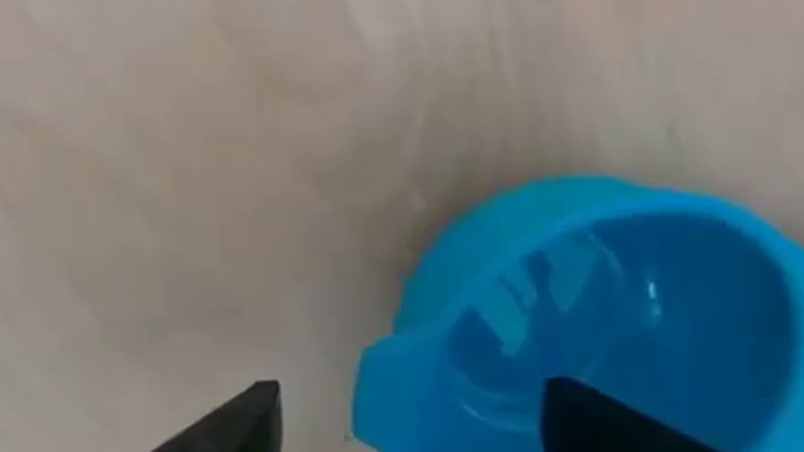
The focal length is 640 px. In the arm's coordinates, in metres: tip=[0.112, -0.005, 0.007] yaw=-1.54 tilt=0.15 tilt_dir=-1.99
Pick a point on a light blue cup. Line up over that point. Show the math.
Light blue cup: at (607, 281)
Spot straight below the gripper: (409, 404)
Gap right in the picture ≈ 0.041 m
Gap up in the picture ≈ 0.014 m
Picture right, in the arm's axes = (cos(yaw), sin(yaw)) = (cos(-1.54), sin(-1.54)) = (0.031, -1.000)
Picture up, in the arm's axes = (-sin(yaw), cos(yaw)) = (1.000, 0.031)
Move = gap right × picture right + gap up × picture up = 0.041 × (0.031, -1.000) + 0.014 × (1.000, 0.031) = (0.015, -0.041) m
New position = tip + move = (0.112, -0.005) + (0.015, -0.041) = (0.127, -0.046) m
Distance to move = √(0.015² + (-0.041)²) = 0.044 m
Lined up to begin with (within 0.02 m)? 0.044 ≥ 0.02, so no
